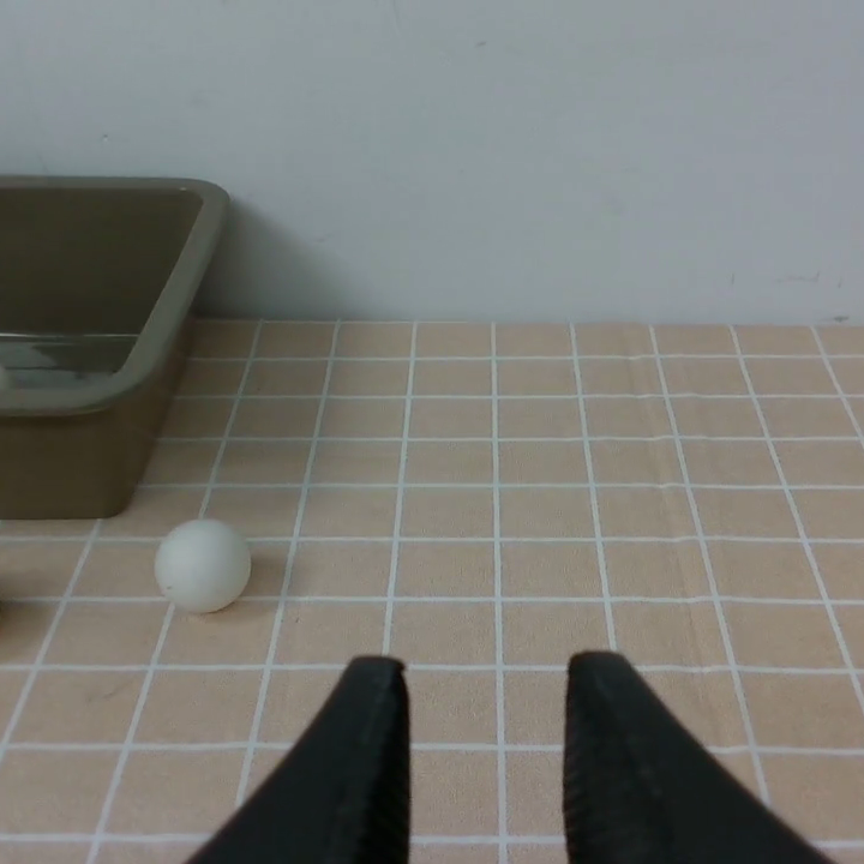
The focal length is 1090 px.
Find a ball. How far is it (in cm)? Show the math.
Location: (202, 553)
Edge pixels: (169, 599), (236, 532)
Size in the image = sqrt((236 - 169)^2 + (599 - 532)^2) = 95 px
True size ≈ 4.0 cm
Distance = focal length * true size / size in the image = 1090 * 4.0 / 95 = 45.9 cm
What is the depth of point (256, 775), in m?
0.41
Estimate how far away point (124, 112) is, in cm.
61.5
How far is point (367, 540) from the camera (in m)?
0.52
